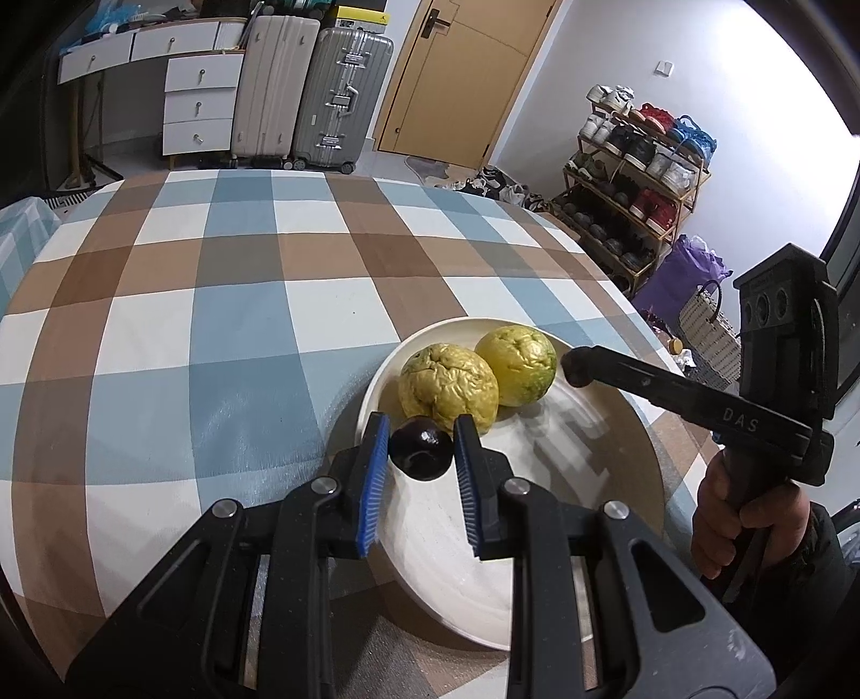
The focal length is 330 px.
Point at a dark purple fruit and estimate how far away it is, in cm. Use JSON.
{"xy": [419, 445], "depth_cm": 11.6}
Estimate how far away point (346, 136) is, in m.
1.349
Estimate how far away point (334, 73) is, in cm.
106.9
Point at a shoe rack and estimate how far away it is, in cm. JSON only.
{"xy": [685, 202], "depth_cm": 108.1}
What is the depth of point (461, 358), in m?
0.146
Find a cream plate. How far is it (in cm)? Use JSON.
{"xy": [580, 442], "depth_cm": 19.6}
